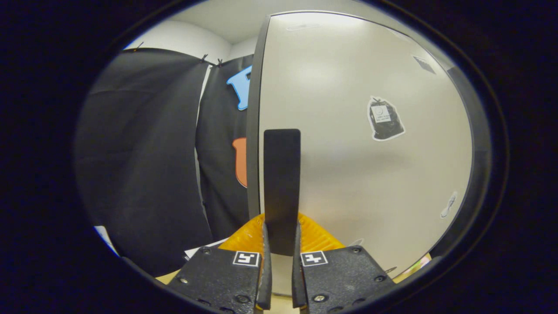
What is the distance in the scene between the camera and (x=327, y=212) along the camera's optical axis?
0.132 meters

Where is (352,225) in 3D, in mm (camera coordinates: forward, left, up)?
(124, -82, -83)

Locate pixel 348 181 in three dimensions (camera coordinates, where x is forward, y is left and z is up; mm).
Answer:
(125, -68, -23)

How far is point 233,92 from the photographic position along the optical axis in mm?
616

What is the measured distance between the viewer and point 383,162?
111 millimetres

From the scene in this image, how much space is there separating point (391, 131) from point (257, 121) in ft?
0.486

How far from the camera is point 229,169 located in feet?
2.090

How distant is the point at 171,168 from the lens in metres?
0.541

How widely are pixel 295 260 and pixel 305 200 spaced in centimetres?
8.2

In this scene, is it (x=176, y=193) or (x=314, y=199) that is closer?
(x=314, y=199)

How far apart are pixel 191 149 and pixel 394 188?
2.663 feet

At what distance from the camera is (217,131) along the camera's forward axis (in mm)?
645

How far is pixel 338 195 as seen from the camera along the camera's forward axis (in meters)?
0.129

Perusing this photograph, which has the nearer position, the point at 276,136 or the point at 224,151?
the point at 276,136

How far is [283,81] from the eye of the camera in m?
0.141

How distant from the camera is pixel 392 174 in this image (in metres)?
0.108

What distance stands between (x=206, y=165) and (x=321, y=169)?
686 millimetres

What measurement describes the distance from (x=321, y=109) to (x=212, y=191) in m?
0.727

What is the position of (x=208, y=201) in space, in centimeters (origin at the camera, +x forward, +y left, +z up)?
(68.8, 40.7, -26.7)

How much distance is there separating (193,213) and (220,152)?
1.417 ft
